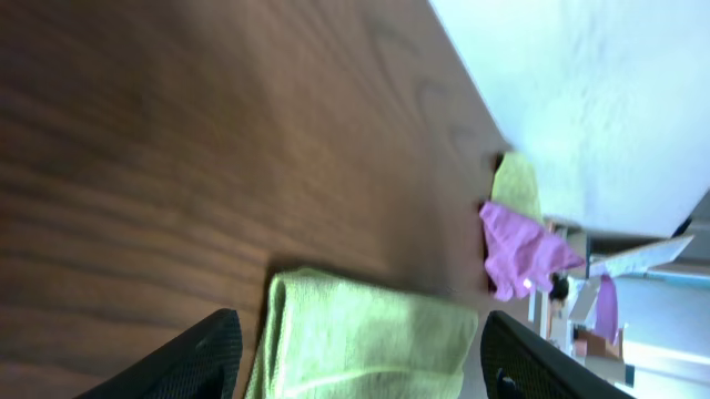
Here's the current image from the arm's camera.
**Question:** Are my fingertips within 40 centimetres of the cloth located at (x=363, y=341)? Return a boolean.
**Answer:** True

